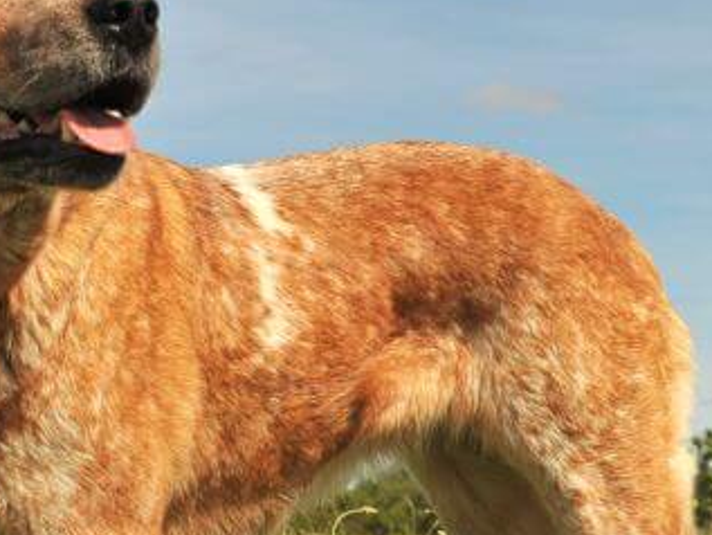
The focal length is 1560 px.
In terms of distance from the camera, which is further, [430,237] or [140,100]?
[430,237]

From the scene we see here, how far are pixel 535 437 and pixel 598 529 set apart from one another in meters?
0.38

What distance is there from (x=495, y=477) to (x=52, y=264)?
2.04 meters

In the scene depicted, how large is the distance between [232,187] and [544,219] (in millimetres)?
1066

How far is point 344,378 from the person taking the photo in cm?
488

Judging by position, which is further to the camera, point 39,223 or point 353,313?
point 353,313

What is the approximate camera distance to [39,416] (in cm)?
401

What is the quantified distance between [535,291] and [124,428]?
163cm

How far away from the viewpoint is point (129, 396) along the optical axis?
417cm

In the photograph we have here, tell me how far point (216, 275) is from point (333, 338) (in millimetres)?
436

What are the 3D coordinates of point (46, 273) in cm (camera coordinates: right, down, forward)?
(-82, 2, 411)

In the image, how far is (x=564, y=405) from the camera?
5128 mm

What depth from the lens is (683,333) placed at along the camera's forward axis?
5.66 metres

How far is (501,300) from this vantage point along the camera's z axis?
5.13 metres

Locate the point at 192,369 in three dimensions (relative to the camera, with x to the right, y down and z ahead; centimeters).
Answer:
(-47, 29, 445)

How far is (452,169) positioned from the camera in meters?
5.39

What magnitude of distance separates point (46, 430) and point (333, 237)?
1.38 metres

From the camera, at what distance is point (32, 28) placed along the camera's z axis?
384 centimetres

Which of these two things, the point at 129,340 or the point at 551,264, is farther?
the point at 551,264

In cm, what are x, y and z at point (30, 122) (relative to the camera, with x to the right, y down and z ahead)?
(-82, -36, 390)

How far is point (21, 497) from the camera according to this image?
3.95 m
